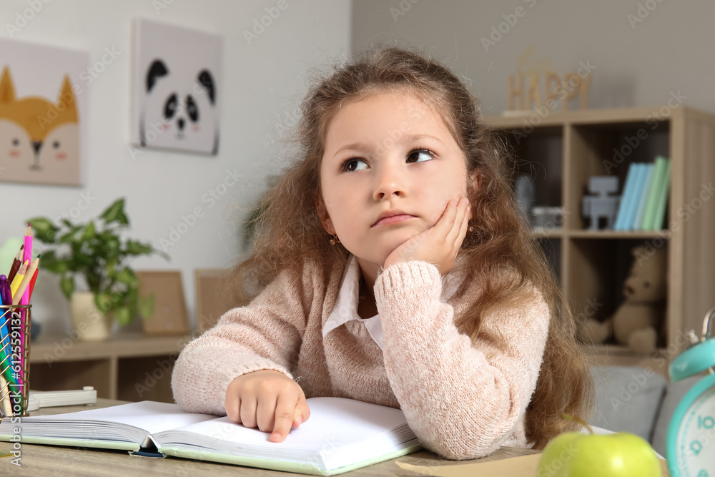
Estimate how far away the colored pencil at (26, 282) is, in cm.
70.0
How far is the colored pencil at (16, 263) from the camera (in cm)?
72.5
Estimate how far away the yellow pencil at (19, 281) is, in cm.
70.6
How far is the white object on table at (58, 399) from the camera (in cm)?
94.9
